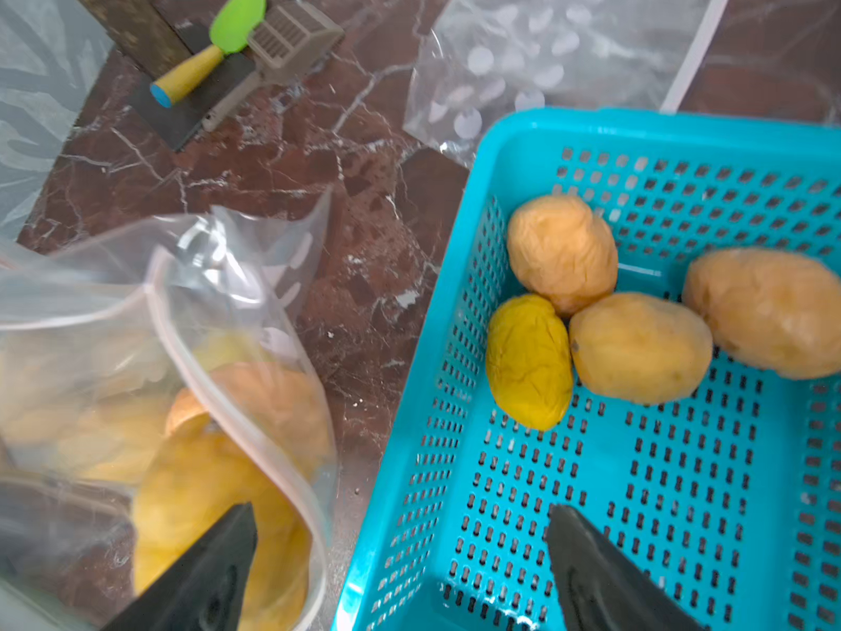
Q: Report the depth value at the potato @ column 790, row 323. In centimetres, please.
A: 20.1
Q: Report the depth value at the basket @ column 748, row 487. In centimetres, please.
A: 23.1
Q: lateral offset of the basket from the gripper fingers, in centimetres? Use signs: + is right.
A: 22.7
Q: Work out how far left or right the potato @ column 790, row 323 is from the claw. In centimetres, please. Positive means right.
A: 22.1
